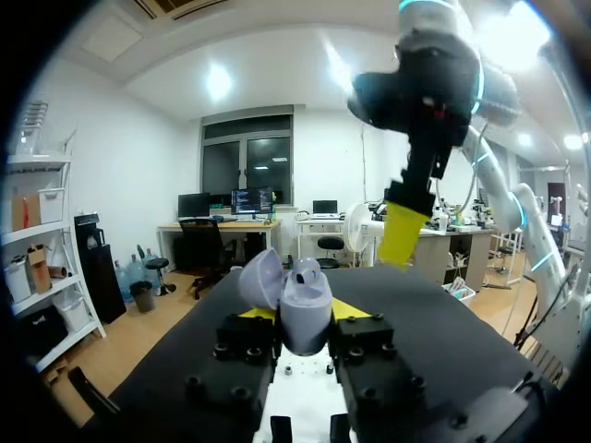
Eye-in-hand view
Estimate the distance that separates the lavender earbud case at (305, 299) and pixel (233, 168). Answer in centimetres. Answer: Just about 326.7 centimetres.
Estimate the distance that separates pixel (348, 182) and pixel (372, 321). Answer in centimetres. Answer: Just about 288.4 centimetres.
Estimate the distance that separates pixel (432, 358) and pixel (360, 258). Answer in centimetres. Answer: Just about 119.2 centimetres.
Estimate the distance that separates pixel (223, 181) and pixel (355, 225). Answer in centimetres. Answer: Just about 256.9 centimetres.
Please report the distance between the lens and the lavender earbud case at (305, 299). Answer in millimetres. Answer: 85 millimetres, roughly.
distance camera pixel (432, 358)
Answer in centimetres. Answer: 21.0 centimetres.
